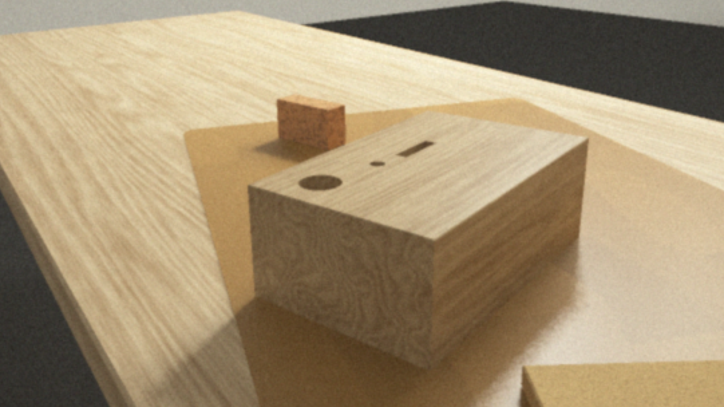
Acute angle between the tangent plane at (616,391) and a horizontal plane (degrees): 0°
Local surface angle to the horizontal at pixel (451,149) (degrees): 0°
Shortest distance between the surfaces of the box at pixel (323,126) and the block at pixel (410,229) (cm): 12.0 centimetres
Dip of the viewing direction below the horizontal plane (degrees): 23°
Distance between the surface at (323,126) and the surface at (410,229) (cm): 28.6 centimetres
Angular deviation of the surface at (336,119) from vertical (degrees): 0°
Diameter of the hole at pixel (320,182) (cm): 2.1 centimetres
